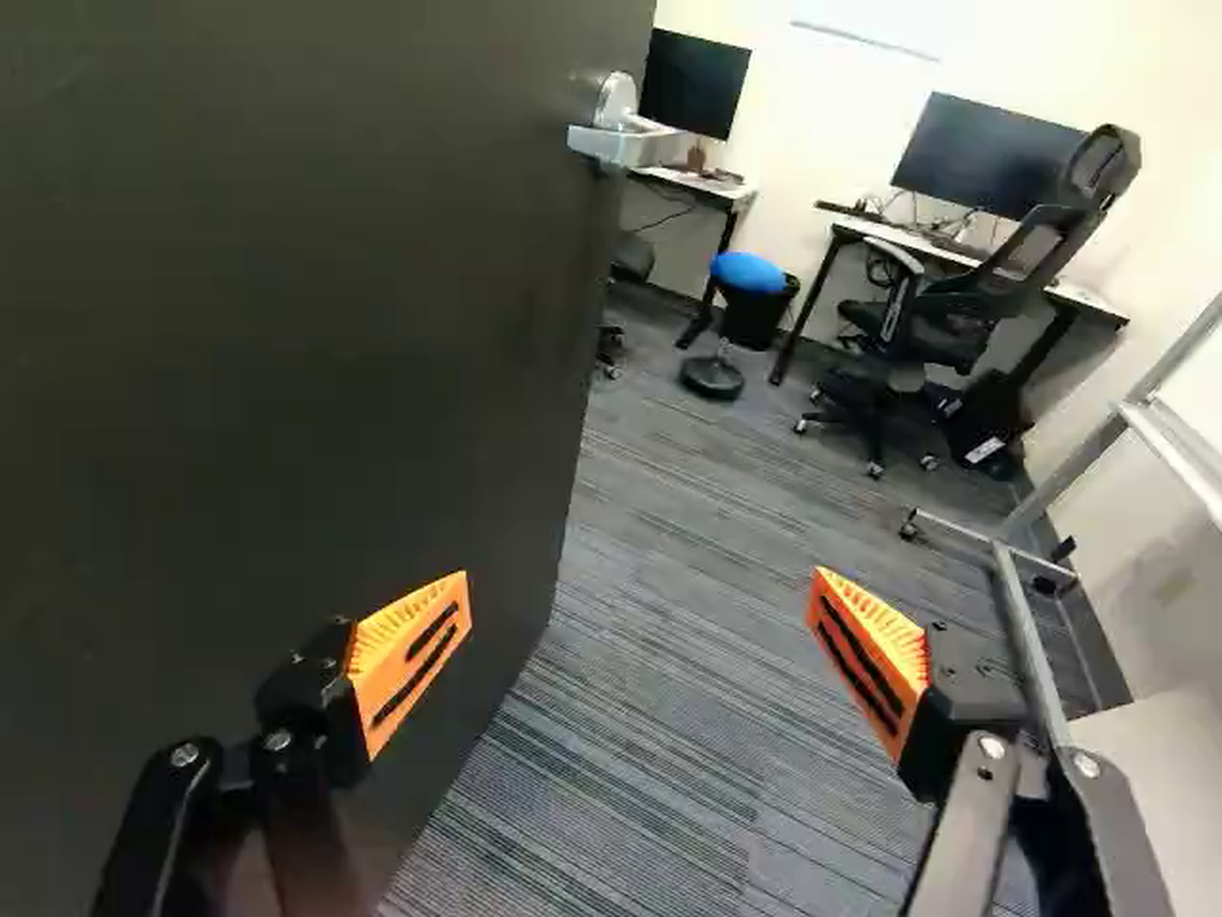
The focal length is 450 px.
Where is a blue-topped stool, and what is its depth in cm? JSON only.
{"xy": [749, 274], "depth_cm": 176.9}
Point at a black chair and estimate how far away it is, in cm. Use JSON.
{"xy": [927, 314], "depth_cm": 164.7}
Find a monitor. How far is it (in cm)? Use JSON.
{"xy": [986, 151], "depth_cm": 179.0}
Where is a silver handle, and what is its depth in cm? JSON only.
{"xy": [623, 136], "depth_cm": 36.1}
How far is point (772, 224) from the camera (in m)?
2.495
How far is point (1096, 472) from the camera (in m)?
1.627
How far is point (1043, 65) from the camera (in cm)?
180.0
